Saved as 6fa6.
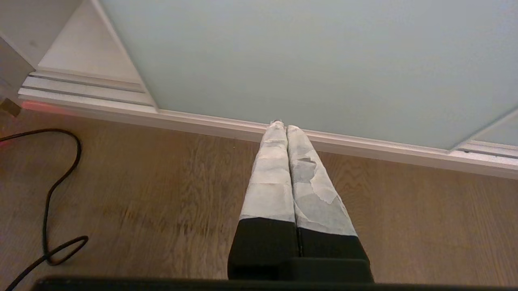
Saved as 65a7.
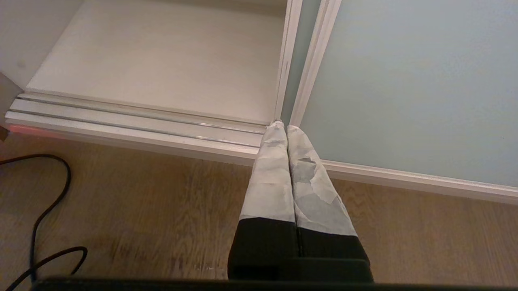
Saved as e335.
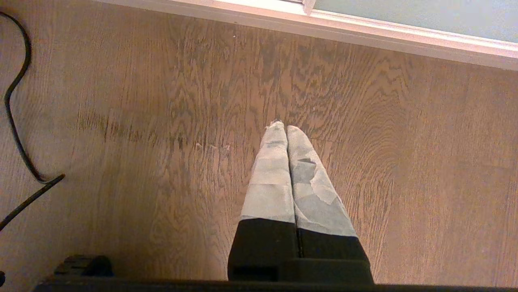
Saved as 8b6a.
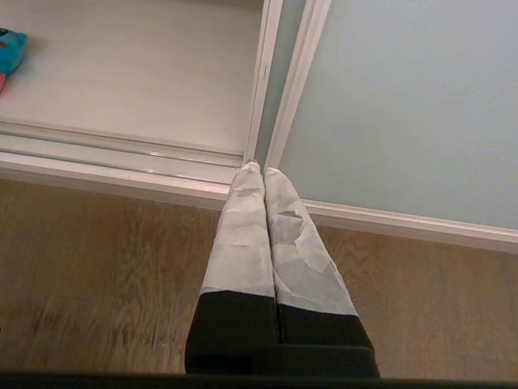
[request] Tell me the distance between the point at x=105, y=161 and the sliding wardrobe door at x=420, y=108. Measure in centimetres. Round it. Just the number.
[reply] 55
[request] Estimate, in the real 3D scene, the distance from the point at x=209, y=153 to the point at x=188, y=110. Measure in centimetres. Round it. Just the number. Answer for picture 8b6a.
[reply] 11
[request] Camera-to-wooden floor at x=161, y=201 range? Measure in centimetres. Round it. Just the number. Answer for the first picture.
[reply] 68
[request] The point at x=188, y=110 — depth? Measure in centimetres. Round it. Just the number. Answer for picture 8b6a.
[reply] 72
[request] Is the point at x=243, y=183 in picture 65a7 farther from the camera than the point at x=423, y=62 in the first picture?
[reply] Yes
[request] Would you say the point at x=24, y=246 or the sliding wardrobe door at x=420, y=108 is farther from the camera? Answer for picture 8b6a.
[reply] point at x=24, y=246
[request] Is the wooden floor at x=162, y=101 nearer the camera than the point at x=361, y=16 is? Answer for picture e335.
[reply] No
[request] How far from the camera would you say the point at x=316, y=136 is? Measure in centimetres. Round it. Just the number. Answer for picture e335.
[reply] 57
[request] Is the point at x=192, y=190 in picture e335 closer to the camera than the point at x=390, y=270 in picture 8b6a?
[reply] Yes
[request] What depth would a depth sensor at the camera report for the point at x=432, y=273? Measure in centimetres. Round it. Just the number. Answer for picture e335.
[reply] 59
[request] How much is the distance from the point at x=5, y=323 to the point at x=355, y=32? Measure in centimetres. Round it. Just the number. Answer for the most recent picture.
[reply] 71
